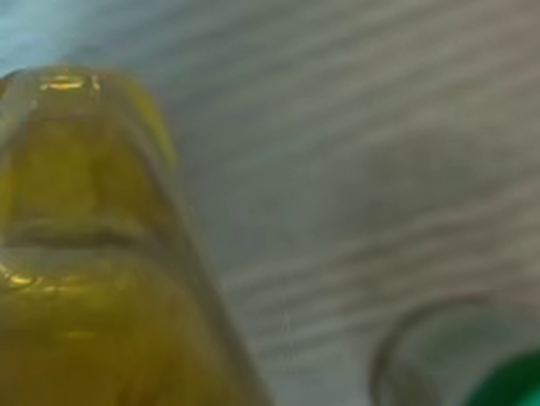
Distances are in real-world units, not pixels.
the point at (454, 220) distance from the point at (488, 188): 0.017 m
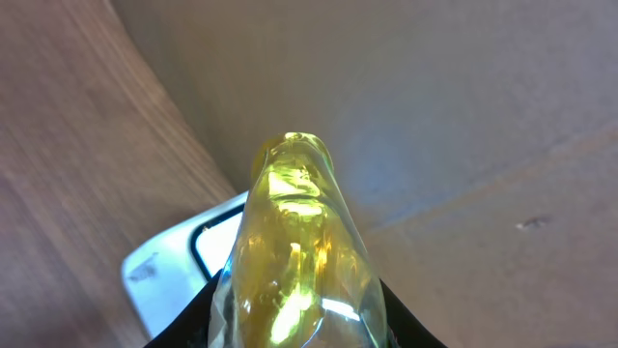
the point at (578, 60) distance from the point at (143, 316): 0.318 m
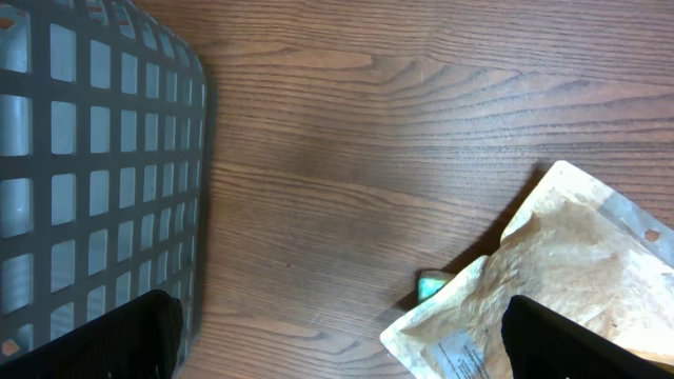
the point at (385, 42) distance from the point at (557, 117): 0.165 m
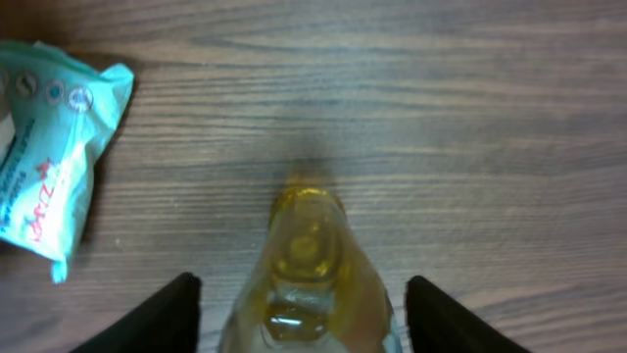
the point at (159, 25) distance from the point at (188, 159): 0.079 m
